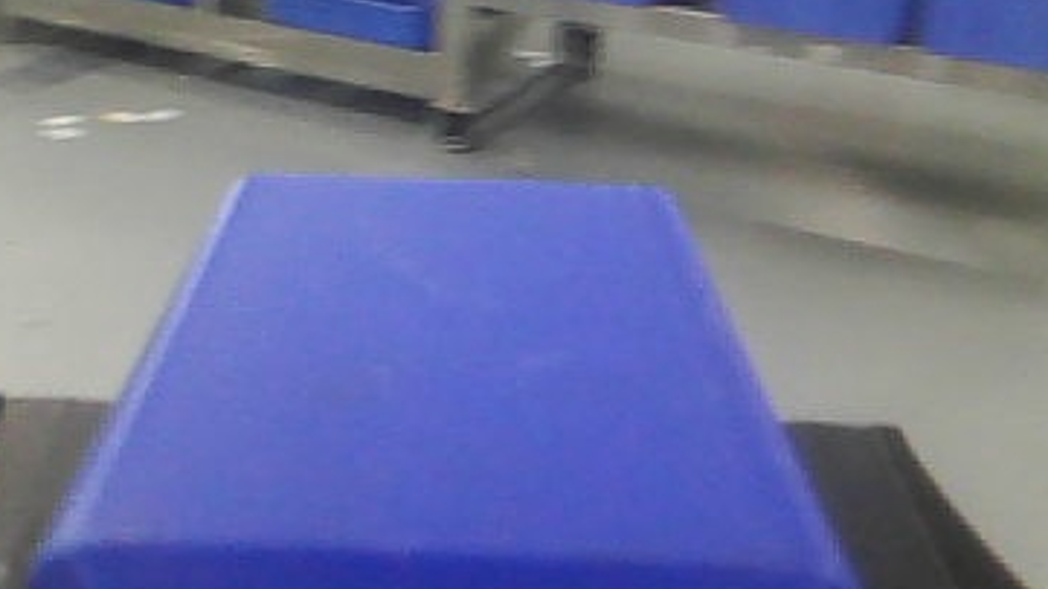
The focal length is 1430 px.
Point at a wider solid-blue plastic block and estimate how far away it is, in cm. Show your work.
Position in the image: (439, 564)
Edges: (39, 562), (849, 572)
Apparent size = √((849 − 39)² + (572 − 562)²) = 810 px
Actual size ≈ 4.4 cm
Depth = focal length × actual size / apparent size = 1430 × 4.4 / 810 = 7.8 cm
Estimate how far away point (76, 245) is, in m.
2.476
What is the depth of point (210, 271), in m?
0.110
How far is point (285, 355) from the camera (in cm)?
9.7
